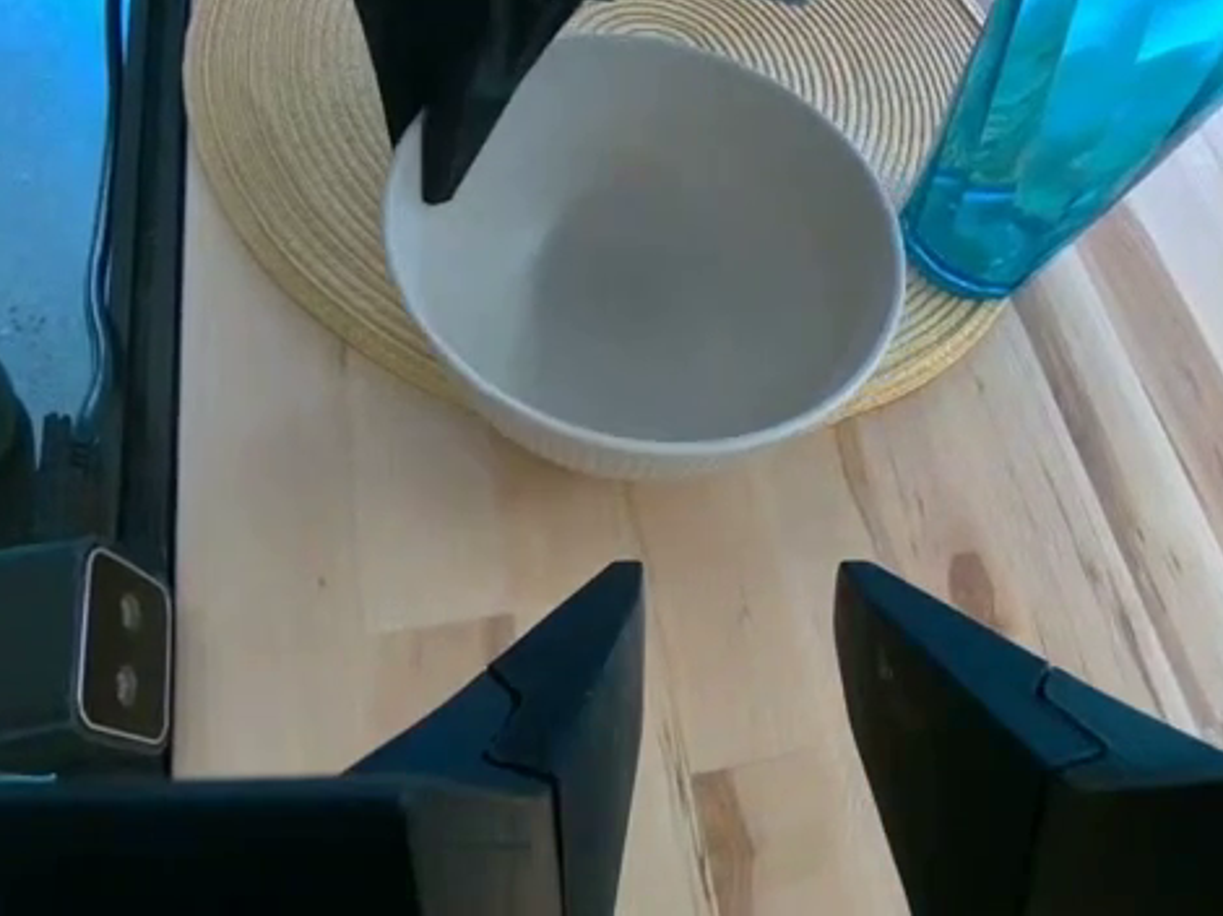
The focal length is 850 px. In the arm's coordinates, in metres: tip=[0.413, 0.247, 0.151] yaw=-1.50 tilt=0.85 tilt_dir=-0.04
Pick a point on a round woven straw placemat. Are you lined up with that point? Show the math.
Round woven straw placemat: pixel (867, 48)
Going straight down, the gripper lands at: (639, 756)
Offset right in the image ≈ 0.103 m
Offset up in the image ≈ 0.322 m
Image right, in the arm's axes = (cos(yaw), sin(yaw)) = (cos(-1.50), sin(-1.50)) = (0.071, -0.997)
Image up, in the arm's axes = (-sin(yaw), cos(yaw)) = (0.997, 0.071)
Move = offset right × image right + offset up × image up = 0.103 × (0.071, -0.997) + 0.322 × (0.997, 0.071) = (0.328, -0.080) m
New position = tip + move = (0.413, 0.247) + (0.328, -0.080) = (0.741, 0.167) m
Length of the move = √(0.328² + (-0.080)²) = 0.338 m
Lined up (within 0.02 m)? 0.338 ≥ 0.02, so no
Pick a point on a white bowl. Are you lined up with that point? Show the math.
White bowl: pixel (651, 269)
Going straight down, the gripper lands at: (639, 756)
Offset right in the image ≈ -0.001 m
Offset up in the image ≈ 0.161 m
Image right, in the arm's axes = (cos(yaw), sin(yaw)) = (cos(-1.50), sin(-1.50)) = (0.071, -0.997)
Image up, in the arm's axes = (-sin(yaw), cos(yaw)) = (0.997, 0.071)
Move = offset right × image right + offset up × image up = -0.001 × (0.071, -0.997) + 0.161 × (0.997, 0.071) = (0.160, 0.012) m
New position = tip + move = (0.413, 0.247) + (0.160, 0.012) = (0.573, 0.259) m
Length of the move = √(0.160² + 0.012²) = 0.160 m
Lined up (within 0.02 m)? 0.160 ≥ 0.02, so no
